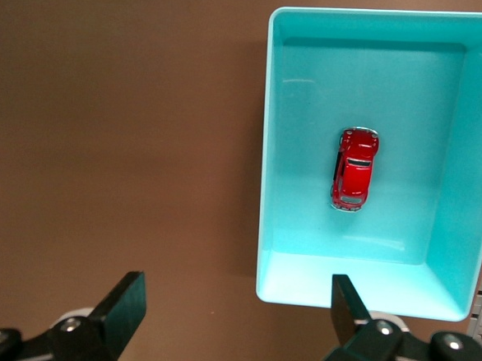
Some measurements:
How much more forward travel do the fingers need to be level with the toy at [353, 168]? 196 millimeters
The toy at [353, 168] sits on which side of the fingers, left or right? Right
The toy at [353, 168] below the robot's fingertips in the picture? No
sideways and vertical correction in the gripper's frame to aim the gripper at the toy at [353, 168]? 115 millimeters right and 33 millimeters up
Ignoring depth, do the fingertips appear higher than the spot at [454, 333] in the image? Yes
